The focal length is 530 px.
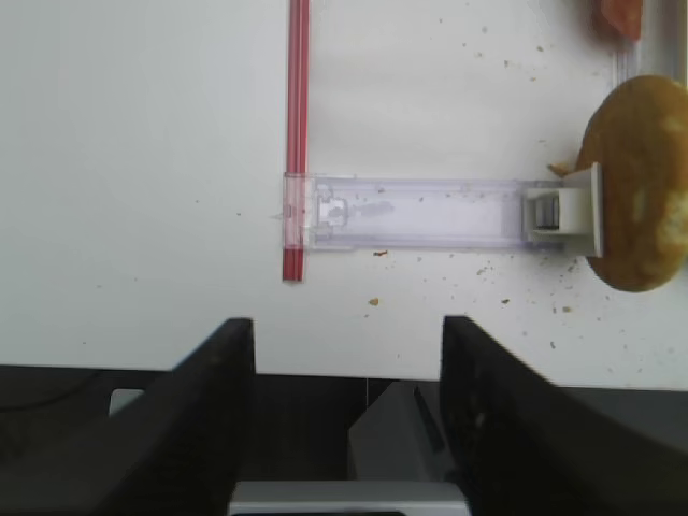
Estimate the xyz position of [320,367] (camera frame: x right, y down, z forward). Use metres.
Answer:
(-0.012, 0.068, 0.270)

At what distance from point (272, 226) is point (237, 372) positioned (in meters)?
0.17

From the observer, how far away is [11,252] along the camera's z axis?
0.898 ft

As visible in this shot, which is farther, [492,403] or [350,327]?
[350,327]

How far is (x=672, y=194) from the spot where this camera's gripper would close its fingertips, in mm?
131

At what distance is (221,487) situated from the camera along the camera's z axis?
0.310 feet

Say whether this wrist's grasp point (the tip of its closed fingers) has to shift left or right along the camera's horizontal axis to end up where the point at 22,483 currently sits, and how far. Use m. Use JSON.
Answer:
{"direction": "left", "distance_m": 0.037}

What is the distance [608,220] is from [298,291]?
147 millimetres

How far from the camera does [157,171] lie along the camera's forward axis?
273mm

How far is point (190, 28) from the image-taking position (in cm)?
27.5

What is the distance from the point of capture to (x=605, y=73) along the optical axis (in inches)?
10.65

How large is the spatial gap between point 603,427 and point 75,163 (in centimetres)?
27.4

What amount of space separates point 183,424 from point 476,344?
55 millimetres

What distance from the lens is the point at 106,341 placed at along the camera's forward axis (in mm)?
272

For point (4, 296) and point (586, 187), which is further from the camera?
point (4, 296)

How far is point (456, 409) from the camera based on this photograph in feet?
0.35

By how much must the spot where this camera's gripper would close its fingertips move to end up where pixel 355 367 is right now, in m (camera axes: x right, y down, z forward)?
(0.004, 0.040, 0.148)

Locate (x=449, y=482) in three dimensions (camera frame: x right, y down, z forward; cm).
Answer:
(5.2, 12.3, 26.4)

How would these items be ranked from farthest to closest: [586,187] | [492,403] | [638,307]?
[638,307] → [586,187] → [492,403]

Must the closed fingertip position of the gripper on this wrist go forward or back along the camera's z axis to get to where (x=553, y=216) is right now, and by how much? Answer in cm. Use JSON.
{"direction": "forward", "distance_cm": 11.4}

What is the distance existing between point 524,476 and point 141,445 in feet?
0.17

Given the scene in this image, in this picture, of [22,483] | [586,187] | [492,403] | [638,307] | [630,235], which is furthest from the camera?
[638,307]

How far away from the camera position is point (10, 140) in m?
0.28

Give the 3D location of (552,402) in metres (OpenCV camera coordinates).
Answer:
(0.031, 0.025, 0.080)

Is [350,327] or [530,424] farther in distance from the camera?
[350,327]

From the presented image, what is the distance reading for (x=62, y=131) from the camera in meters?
0.27
